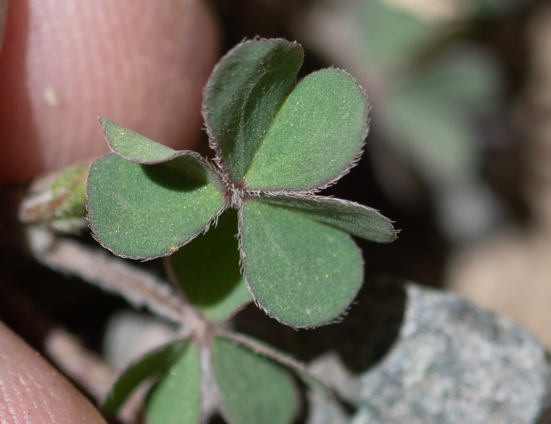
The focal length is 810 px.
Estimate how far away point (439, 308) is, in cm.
5.4
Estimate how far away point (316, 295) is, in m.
0.044
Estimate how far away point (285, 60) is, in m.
0.041
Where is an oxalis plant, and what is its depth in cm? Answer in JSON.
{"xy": [263, 221], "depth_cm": 4.4}
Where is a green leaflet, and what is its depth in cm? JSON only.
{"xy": [248, 97], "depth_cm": 4.1}
